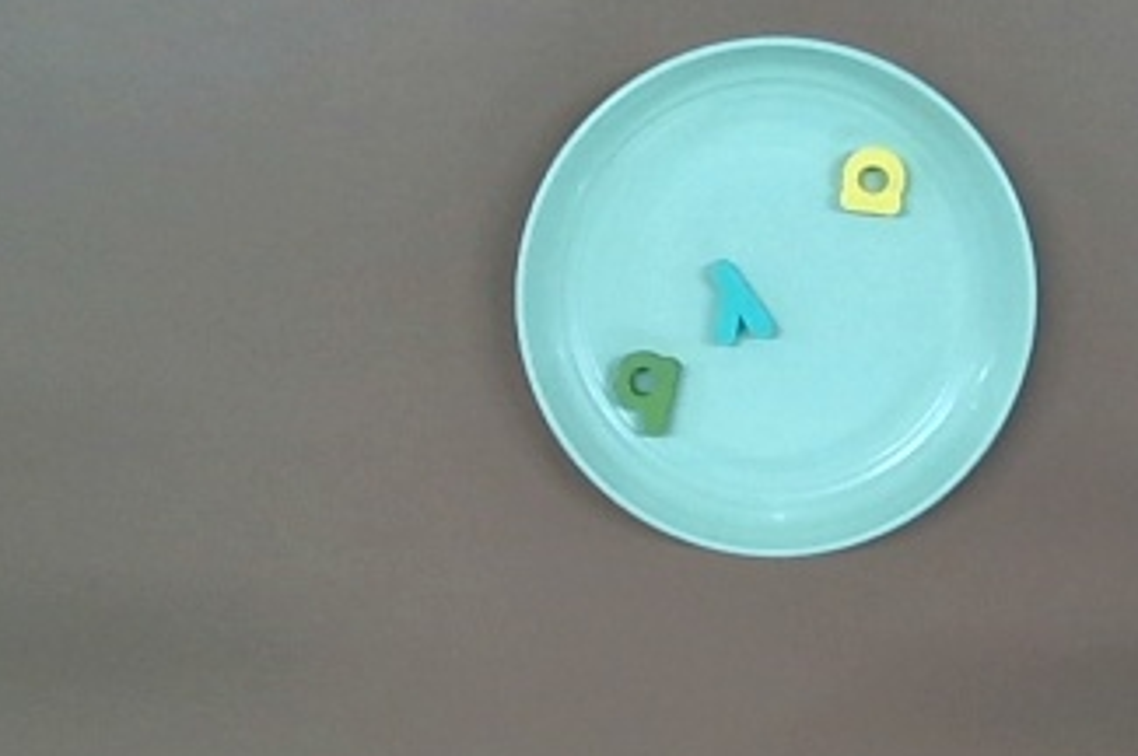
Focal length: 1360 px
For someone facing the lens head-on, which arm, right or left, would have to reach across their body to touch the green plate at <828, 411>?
right

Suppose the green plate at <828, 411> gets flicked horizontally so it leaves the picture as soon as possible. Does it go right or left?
right

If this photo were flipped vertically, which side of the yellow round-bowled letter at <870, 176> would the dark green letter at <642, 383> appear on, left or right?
left

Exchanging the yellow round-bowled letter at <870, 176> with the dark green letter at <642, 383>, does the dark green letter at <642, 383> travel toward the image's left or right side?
right

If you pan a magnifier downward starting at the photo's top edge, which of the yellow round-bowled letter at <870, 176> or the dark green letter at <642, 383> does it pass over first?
the yellow round-bowled letter

